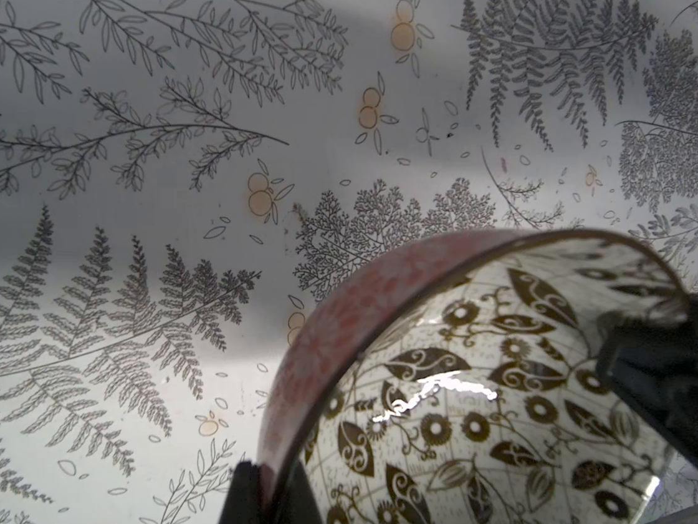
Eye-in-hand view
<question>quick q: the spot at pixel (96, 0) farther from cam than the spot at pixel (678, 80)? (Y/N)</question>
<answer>N</answer>
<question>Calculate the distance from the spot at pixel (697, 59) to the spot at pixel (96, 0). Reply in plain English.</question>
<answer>Somewhere around 0.370 meters.</answer>
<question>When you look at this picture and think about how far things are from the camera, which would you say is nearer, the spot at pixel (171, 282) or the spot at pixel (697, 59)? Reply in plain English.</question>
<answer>Closer: the spot at pixel (171, 282)</answer>
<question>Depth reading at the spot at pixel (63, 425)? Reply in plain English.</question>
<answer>I'd estimate 0.139 meters.</answer>
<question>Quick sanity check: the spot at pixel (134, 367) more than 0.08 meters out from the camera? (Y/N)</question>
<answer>Y</answer>
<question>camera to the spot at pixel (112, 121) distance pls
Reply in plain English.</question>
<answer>Looks like 0.130 meters.</answer>
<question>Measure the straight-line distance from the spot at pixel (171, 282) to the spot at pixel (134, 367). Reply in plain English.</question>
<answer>The distance is about 0.034 meters.</answer>
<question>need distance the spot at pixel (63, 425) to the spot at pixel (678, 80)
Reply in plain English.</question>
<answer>approx 0.396 meters</answer>
